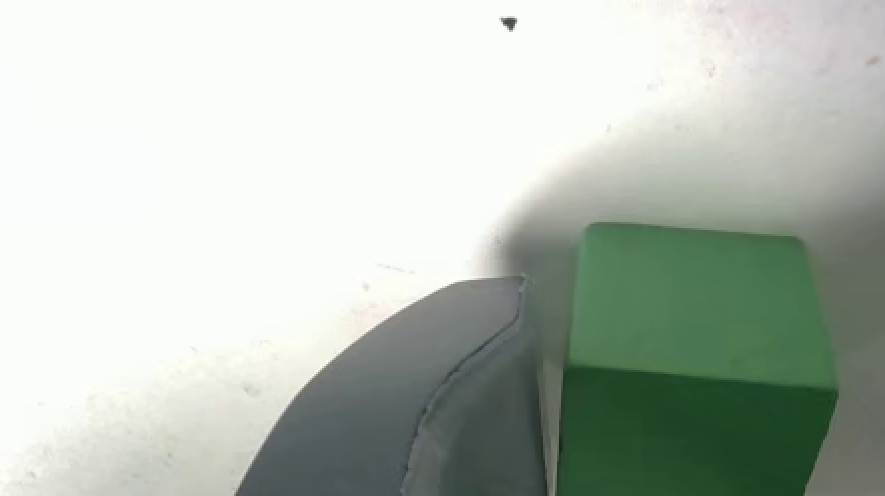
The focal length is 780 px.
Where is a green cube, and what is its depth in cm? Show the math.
Location: (695, 377)
Endpoints: (562, 377), (836, 400)
Size in pixels = √((836 - 562)² + (400 - 377)²) = 275 px
True size ≈ 3.8 cm
Distance = focal length · true size / size in pixels = 780 · 3.8 / 275 = 10.8 cm
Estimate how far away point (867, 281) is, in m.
0.14
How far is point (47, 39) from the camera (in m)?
0.13
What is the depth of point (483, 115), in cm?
13.1
